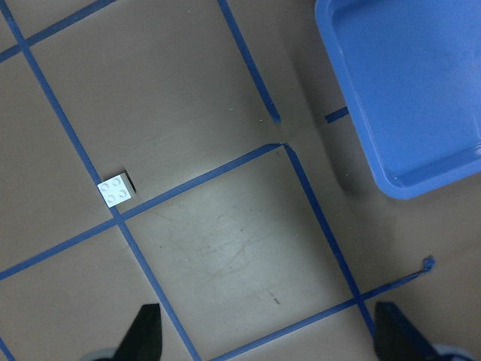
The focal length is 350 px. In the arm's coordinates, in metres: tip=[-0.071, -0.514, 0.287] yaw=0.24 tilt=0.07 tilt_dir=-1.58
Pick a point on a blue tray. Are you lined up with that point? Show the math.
Blue tray: pixel (404, 56)
Spot straight below the gripper: (255, 187)
Error right in the picture ≈ 0.180 m
Error up in the picture ≈ 0.161 m
Picture right, in the arm's axes = (cos(yaw), sin(yaw)) = (cos(0.24), sin(0.24)) = (0.971, 0.238)
Picture up, in the arm's axes = (-sin(yaw), cos(yaw)) = (-0.238, 0.971)
Move = error right * picture right + error up * picture up = 0.180 * (0.971, 0.238) + 0.161 * (-0.238, 0.971) = (0.136, 0.199) m
New position = tip + move = (-0.071, -0.514) + (0.136, 0.199) = (0.065, -0.315) m
Length of the move = sqrt(0.136^2 + 0.199^2) = 0.241 m
Lined up (within 0.02 m)? 0.241 >= 0.02, so no
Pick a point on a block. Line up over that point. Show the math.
Block: pixel (116, 189)
Spot straight below the gripper: (255, 187)
Error right in the picture ≈ -0.180 m
Error up in the picture ≈ -0.001 m
Picture right, in the arm's axes = (cos(yaw), sin(yaw)) = (cos(0.24), sin(0.24)) = (0.971, 0.238)
Picture up, in the arm's axes = (-sin(yaw), cos(yaw)) = (-0.238, 0.971)
Move = error right * picture right + error up * picture up = -0.180 * (0.971, 0.238) + (-0.001) * (-0.238, 0.971) = (-0.175, -0.044) m
New position = tip + move = (-0.071, -0.514) + (-0.175, -0.044) = (-0.246, -0.558) m
Length of the move = sqrt((-0.175)^2 + (-0.044)^2) = 0.180 m
Lined up before the move (within 0.02 m)? 0.180 >= 0.02, so no
